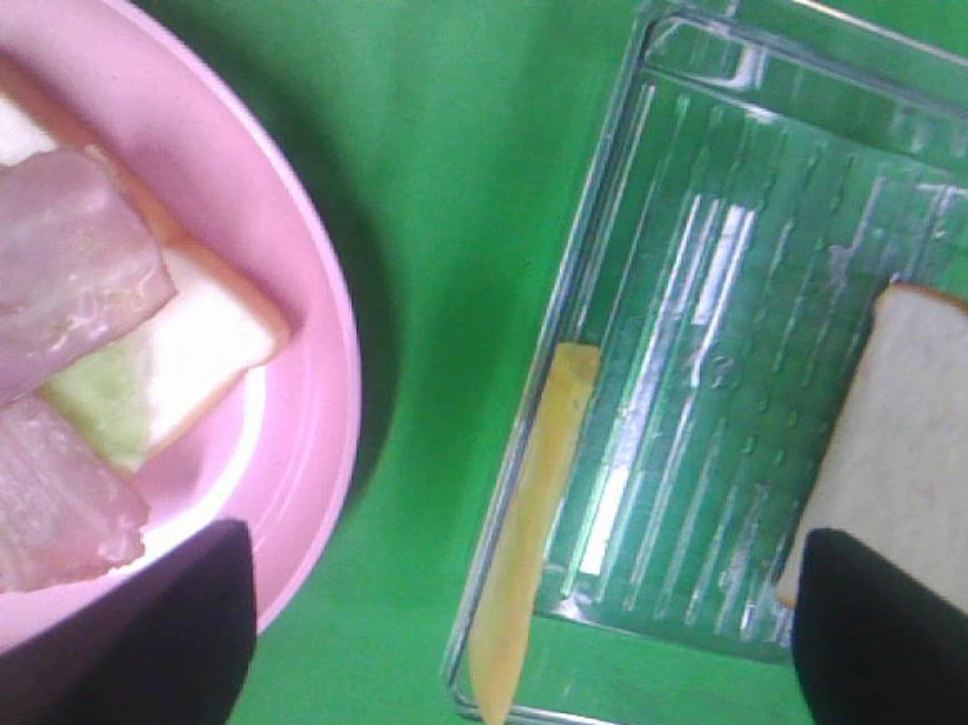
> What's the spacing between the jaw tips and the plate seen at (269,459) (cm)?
I estimate 12.9 cm.
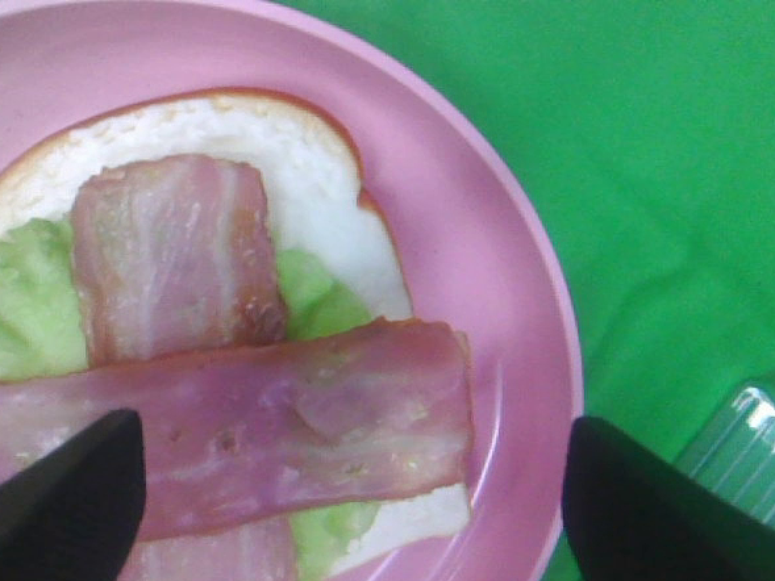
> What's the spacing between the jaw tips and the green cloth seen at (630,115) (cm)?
I estimate 13.2 cm.
